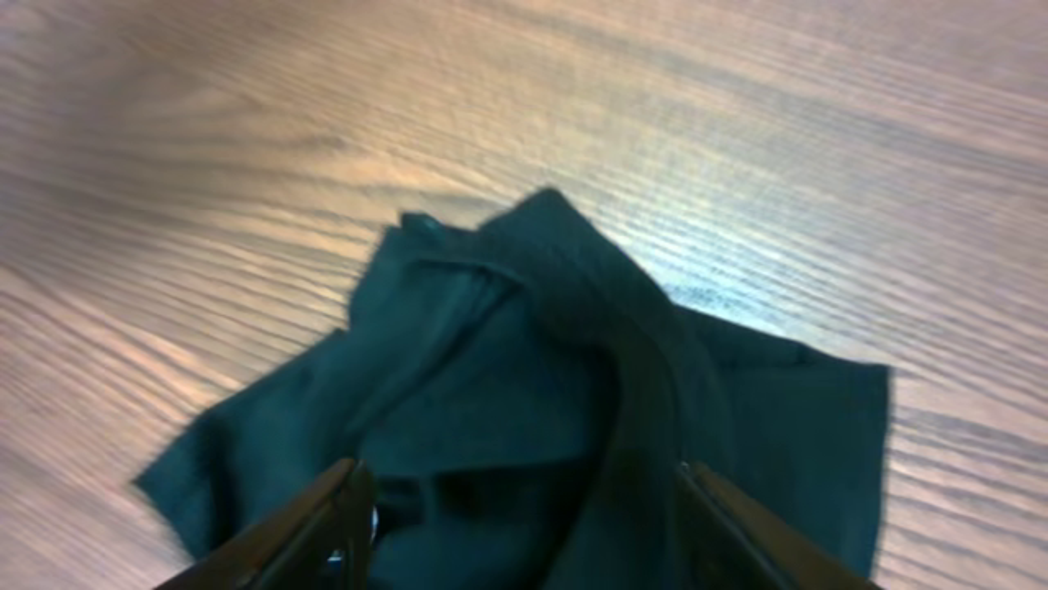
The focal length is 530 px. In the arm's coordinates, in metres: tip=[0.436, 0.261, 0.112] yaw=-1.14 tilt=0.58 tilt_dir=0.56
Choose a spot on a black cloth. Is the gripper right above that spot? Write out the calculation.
Black cloth: at (521, 385)
Where the gripper would land: (541, 433)
Offset right in the image ~ -0.007 m
Offset up in the image ~ 0.015 m
Image right, in the arm's axes = (cos(yaw), sin(yaw)) = (cos(-1.14), sin(-1.14)) = (0.418, -0.909)
Image up, in the arm's axes = (-sin(yaw), cos(yaw)) = (0.909, 0.418)
Move = offset right * image right + offset up * image up = -0.007 * (0.418, -0.909) + 0.015 * (0.909, 0.418) = (0.011, 0.013) m
Target = tip + move = (0.436, 0.261) + (0.011, 0.013) = (0.447, 0.274) m
Distance to move = sqrt(0.011**2 + 0.013**2) = 0.017 m
Lined up (within 0.02 m)? 0.017 < 0.02, so yes
